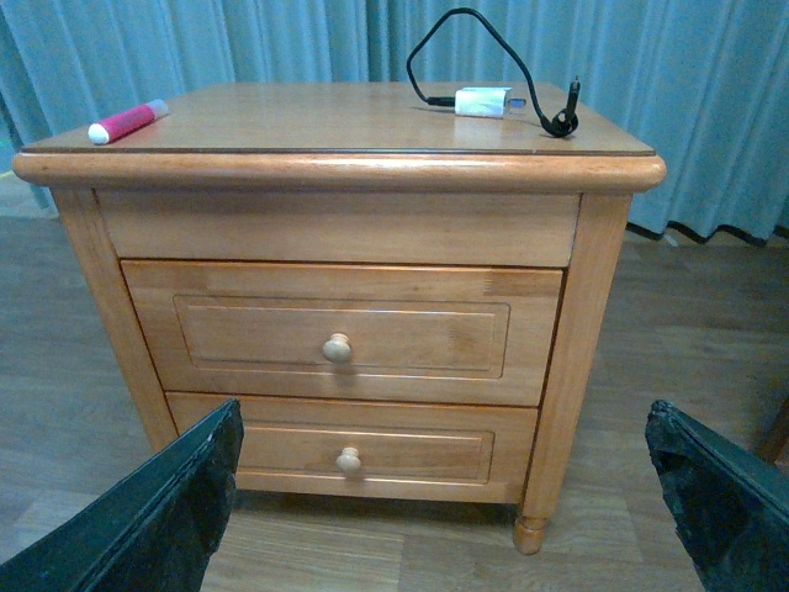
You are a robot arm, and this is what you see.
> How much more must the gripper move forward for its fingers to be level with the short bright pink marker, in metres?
Something like 0.338 metres.
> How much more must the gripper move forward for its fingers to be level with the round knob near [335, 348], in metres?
Something like 0.270 metres.
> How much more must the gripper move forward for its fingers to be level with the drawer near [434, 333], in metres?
Something like 0.282 metres.
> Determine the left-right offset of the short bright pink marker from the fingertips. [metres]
Roughly 0.232 metres left for the short bright pink marker.
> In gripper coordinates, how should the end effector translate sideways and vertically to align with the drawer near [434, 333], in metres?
In the tool frame, pointing the fingers straight at the drawer near [434, 333] calls for a shift of 0.025 metres right and 0.169 metres down.
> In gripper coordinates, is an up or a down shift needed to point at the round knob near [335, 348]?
In gripper coordinates, pointing straight at the round knob near [335, 348] requires the gripper to move down.
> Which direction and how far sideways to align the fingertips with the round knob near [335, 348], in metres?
0.060 metres left to line up with the round knob near [335, 348].
